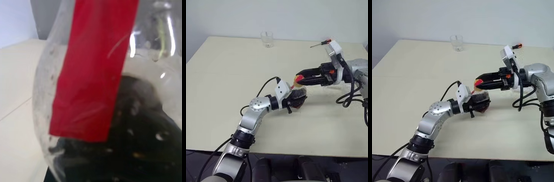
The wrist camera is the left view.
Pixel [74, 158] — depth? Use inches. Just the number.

2.7

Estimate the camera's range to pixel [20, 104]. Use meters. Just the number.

0.314

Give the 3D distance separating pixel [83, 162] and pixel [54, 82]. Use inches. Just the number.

4.0

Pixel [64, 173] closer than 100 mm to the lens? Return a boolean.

true

